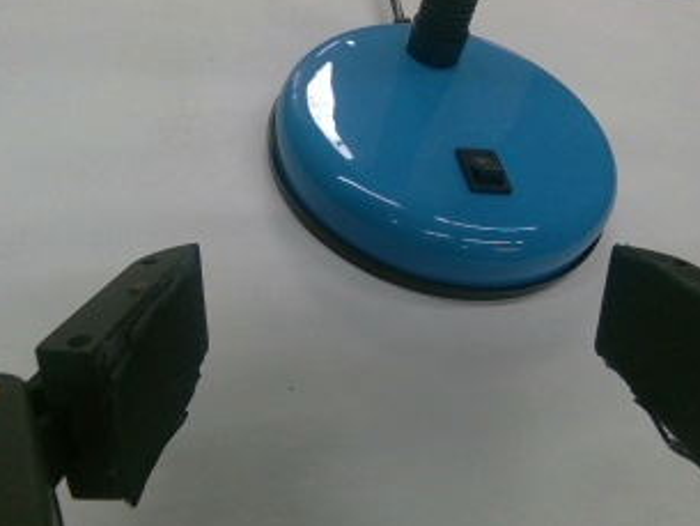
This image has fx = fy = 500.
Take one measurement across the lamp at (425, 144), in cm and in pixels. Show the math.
Actual size: about 13.1 cm
Edge pixels: (331, 40), (550, 282)
Size in the image = sqrt((550 - 331)^2 + (282 - 40)^2) = 326 px
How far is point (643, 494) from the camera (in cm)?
14.0
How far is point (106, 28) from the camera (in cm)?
23.0
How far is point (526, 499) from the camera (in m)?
0.13
